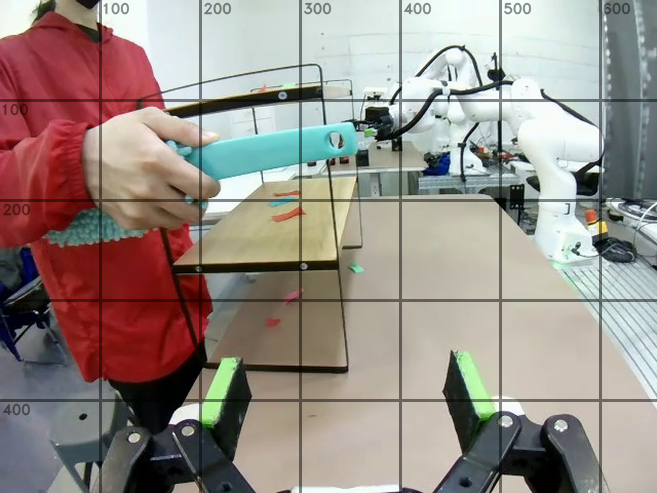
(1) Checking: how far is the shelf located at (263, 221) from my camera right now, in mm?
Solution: 533 millimeters
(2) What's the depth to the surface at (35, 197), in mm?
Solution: 255 millimeters
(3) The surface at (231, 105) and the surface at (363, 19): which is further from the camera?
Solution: The surface at (363, 19)
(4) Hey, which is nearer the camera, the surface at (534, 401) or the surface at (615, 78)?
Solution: The surface at (534, 401)
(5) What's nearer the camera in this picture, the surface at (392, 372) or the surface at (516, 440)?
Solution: The surface at (516, 440)
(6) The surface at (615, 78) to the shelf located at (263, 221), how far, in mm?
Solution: 4687 millimeters
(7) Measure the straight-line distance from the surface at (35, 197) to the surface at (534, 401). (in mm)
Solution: 565 millimeters
